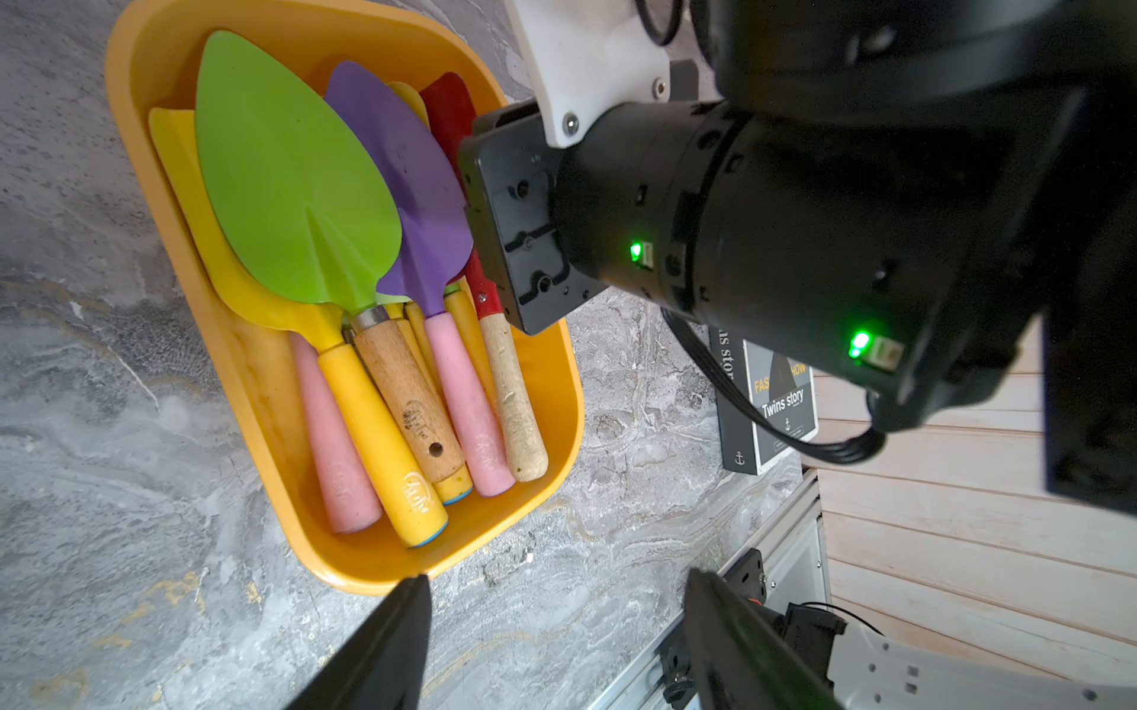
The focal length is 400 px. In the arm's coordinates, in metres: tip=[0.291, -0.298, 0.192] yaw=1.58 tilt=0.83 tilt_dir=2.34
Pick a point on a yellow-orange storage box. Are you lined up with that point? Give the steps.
Yellow-orange storage box: at (369, 571)
Going straight down, the gripper lands at: (396, 489)
Offset right in the picture: about -0.013 m
Offset up in the picture: about -0.031 m
Picture right, in the arm's axes = (cos(yaw), sin(yaw)) = (cos(1.58), sin(1.58)) = (-0.009, 1.000)
Picture up, in the arm's axes = (-sin(yaw), cos(yaw)) = (-1.000, -0.009)
Move = offset right * picture right + offset up * picture up = -0.013 * (-0.009, 1.000) + (-0.031) * (-1.000, -0.009) = (0.031, -0.013) m
New position = tip + move = (0.291, -0.298) + (0.031, -0.013) = (0.322, -0.311) m
Length of the move = sqrt(0.031^2 + (-0.013)^2) = 0.034 m
Lined up (within 0.02 m)? 0.034 >= 0.02, so no
